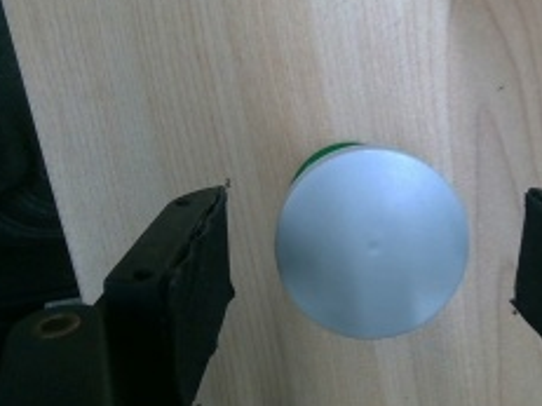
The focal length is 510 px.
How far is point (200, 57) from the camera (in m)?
0.15
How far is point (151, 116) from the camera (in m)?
0.15
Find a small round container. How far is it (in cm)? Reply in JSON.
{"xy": [374, 228], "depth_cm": 10.3}
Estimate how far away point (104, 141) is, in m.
0.15
